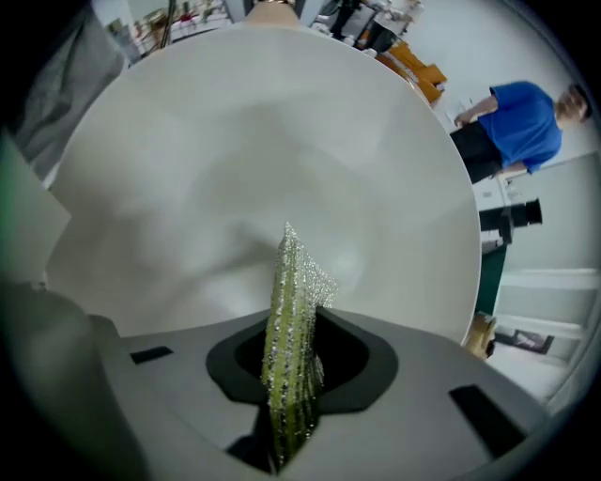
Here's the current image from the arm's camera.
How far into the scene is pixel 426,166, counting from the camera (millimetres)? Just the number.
214
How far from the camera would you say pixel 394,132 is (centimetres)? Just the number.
19.8
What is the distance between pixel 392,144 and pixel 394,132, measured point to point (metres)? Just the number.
0.031
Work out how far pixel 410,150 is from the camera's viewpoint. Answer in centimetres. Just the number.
20.6
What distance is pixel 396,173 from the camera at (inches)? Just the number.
7.8
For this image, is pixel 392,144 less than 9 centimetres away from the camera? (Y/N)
N
